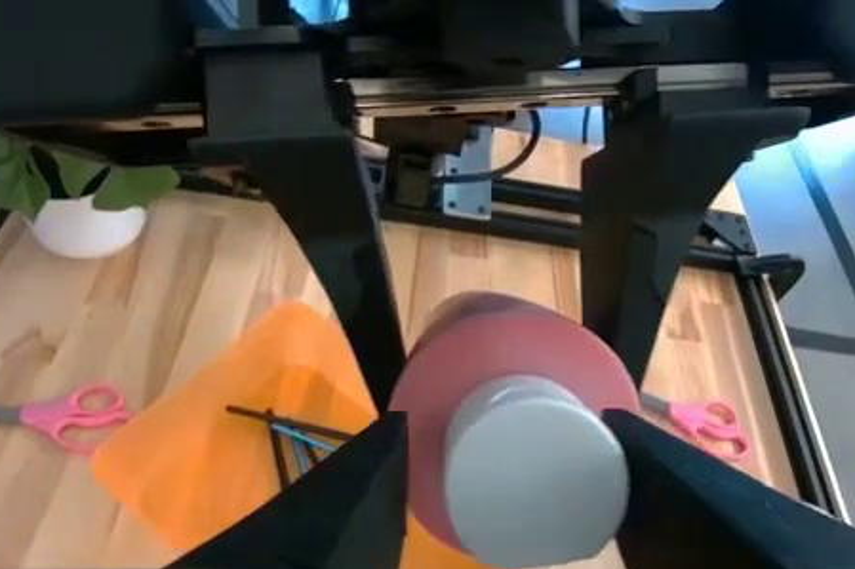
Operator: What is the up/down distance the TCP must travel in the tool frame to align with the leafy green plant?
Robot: up by 0.4 in
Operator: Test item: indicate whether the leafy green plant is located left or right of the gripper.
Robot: left
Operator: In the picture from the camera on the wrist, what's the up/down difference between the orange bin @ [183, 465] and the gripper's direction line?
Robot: down by 7.6 in
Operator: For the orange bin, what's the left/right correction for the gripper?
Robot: left by 8.4 in
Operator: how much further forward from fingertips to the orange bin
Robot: 11.7 in
